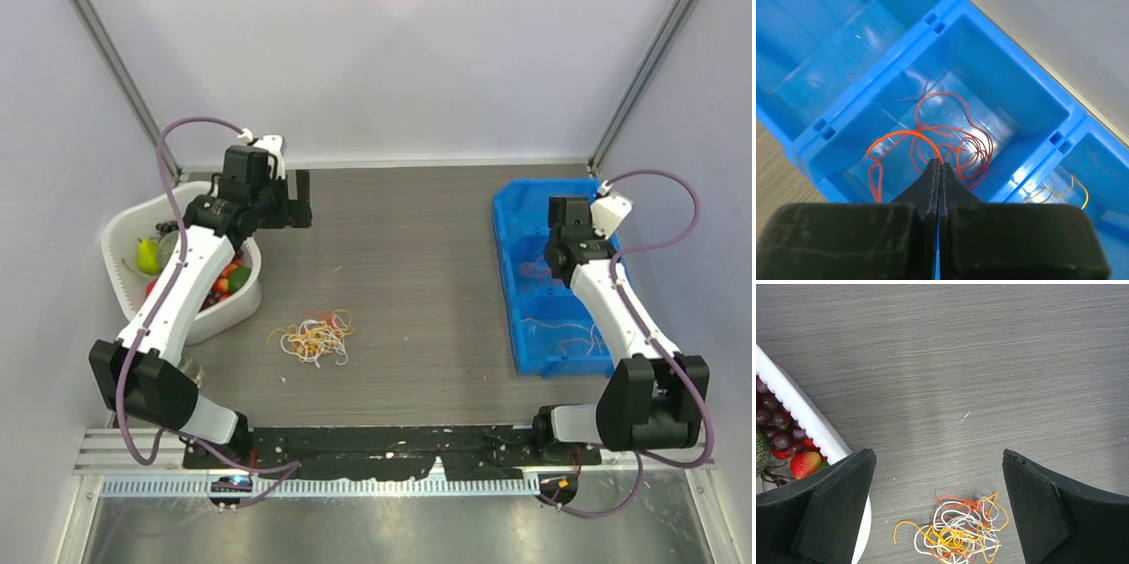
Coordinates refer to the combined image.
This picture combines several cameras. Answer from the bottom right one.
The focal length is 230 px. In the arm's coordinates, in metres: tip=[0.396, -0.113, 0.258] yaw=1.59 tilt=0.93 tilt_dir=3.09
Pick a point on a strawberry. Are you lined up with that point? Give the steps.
Strawberry: at (805, 463)
Spot straight below the gripper: (925, 442)
Offset right in the image ≈ -0.158 m
Offset up in the image ≈ -0.024 m
Image right, in the arm's axes = (cos(yaw), sin(yaw)) = (cos(1.59), sin(1.59)) = (-0.019, 1.000)
Image up, in the arm's axes = (-sin(yaw), cos(yaw)) = (-1.000, -0.019)
Move = offset right * image right + offset up * image up = -0.158 * (-0.019, 1.000) + (-0.024) * (-1.000, -0.019) = (0.027, -0.158) m
Target = tip + move = (0.396, -0.113) + (0.027, -0.158) = (0.423, -0.271) m
Distance to move = sqrt(0.027^2 + (-0.158)^2) = 0.160 m
Lined up (within 0.02 m)? 0.160 >= 0.02, so no
